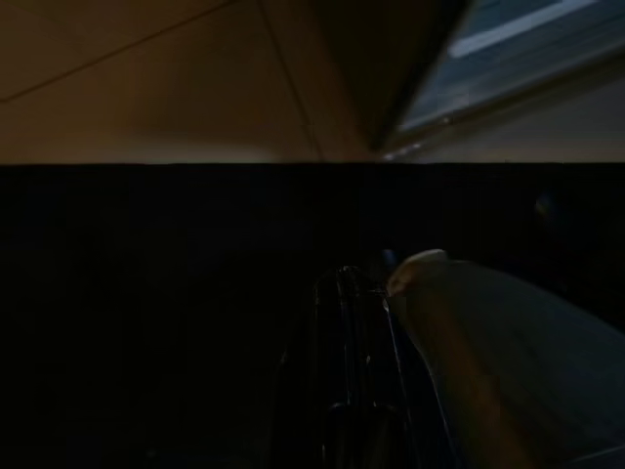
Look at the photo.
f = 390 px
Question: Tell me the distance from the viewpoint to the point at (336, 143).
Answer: 0.639 metres

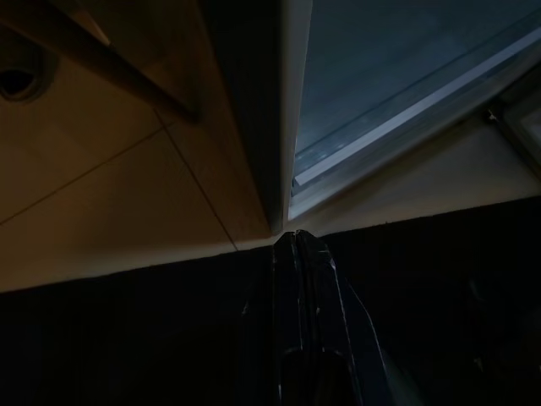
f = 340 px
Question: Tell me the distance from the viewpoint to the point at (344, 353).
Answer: 0.065 metres

